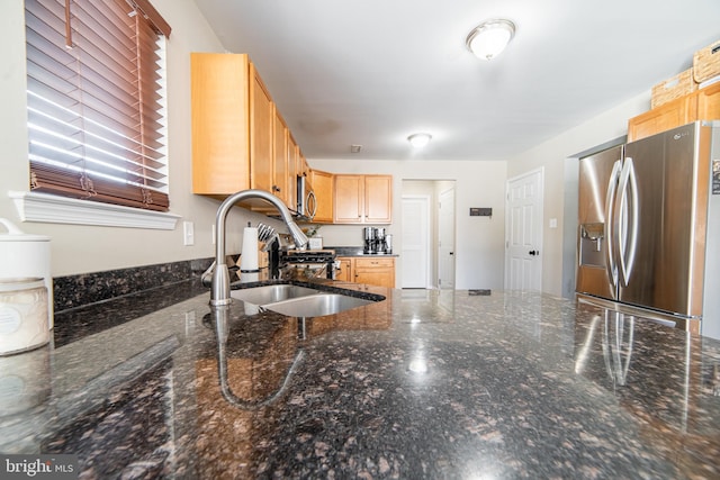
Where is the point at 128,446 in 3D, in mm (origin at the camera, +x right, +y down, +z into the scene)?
(-216, 194, 250)

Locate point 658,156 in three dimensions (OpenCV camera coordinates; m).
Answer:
(1.89, -0.53, 1.69)

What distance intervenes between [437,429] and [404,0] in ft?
6.09

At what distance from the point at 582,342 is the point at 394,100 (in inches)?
96.3

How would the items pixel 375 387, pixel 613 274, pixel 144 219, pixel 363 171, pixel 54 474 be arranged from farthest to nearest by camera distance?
pixel 363 171 > pixel 613 274 > pixel 144 219 > pixel 375 387 > pixel 54 474

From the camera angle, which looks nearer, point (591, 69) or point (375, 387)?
point (375, 387)

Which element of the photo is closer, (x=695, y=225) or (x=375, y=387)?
(x=375, y=387)

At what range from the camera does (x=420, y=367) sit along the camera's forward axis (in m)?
0.41

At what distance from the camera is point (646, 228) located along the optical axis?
1.74m

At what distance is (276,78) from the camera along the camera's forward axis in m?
2.13

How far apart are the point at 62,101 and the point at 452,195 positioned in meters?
4.71

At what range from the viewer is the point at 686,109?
174 centimetres

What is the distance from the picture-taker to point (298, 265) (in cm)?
246

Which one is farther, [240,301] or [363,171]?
[363,171]

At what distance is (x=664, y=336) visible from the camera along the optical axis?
1.86ft

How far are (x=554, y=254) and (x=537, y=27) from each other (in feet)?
8.61

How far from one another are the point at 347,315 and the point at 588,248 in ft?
7.84

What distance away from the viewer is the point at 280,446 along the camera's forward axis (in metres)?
0.25

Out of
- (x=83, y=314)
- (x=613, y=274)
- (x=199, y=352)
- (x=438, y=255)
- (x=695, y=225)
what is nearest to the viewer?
(x=199, y=352)

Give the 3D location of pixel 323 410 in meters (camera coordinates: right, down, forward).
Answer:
(-0.04, 0.19, 0.30)

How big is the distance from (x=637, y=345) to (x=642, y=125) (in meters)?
2.46

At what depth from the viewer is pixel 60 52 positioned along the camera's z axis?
77cm

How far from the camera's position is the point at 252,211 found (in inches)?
95.0
